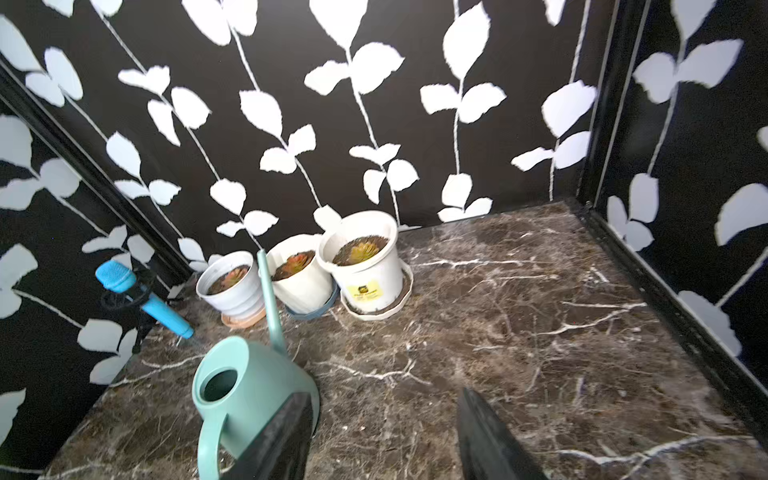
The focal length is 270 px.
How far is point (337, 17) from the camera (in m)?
0.496
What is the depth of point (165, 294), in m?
0.838
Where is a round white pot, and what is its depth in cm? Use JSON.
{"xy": [369, 281], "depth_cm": 50.4}
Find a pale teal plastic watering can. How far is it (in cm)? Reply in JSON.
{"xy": [246, 377], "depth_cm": 34.0}
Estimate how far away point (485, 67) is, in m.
0.532
